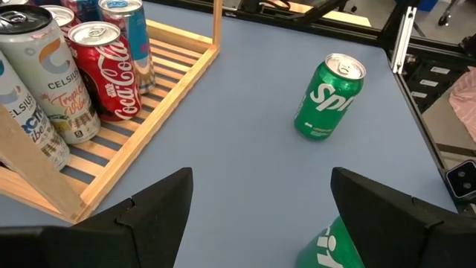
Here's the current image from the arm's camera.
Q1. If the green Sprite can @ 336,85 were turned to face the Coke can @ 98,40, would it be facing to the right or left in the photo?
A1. left

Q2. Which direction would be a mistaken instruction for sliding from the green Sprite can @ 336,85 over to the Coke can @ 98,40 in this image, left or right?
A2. right

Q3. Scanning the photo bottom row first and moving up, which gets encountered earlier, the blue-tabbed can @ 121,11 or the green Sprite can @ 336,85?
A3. the green Sprite can

